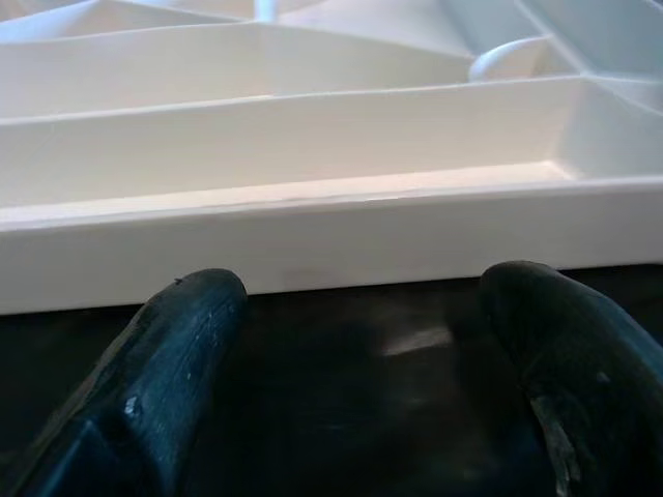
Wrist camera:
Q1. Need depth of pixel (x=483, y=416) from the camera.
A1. About 8.7 cm

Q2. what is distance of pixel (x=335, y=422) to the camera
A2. About 9.3 cm

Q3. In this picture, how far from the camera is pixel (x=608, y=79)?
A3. About 12.4 cm

